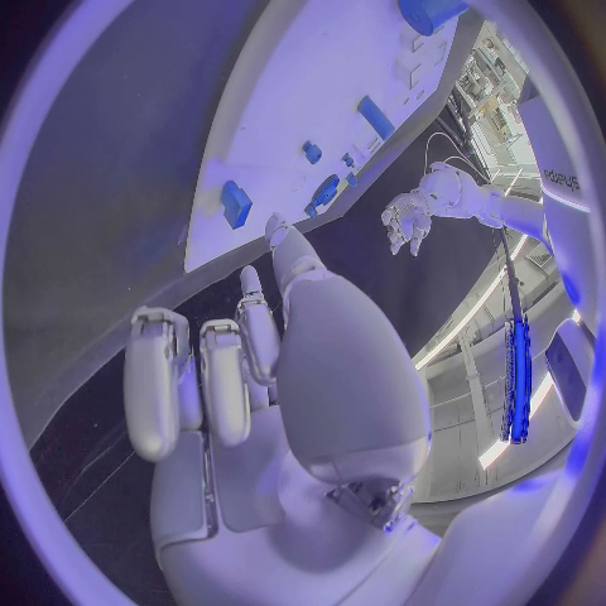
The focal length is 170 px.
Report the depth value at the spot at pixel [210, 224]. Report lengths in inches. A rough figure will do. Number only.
5

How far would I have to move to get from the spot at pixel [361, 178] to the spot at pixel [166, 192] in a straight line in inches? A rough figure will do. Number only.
21

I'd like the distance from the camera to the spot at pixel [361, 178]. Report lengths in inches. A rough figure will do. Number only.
18

